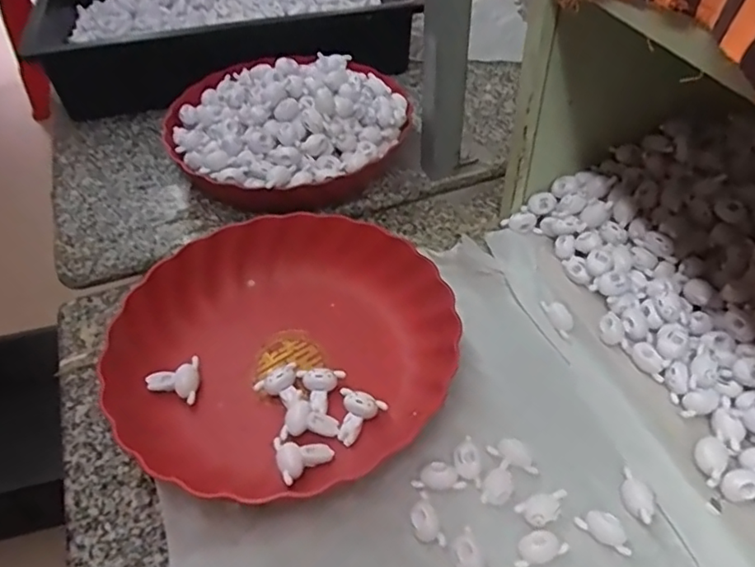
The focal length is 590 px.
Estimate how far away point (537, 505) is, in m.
0.359
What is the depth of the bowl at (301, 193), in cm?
60.3
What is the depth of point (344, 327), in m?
0.418
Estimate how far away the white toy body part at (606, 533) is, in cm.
35.3
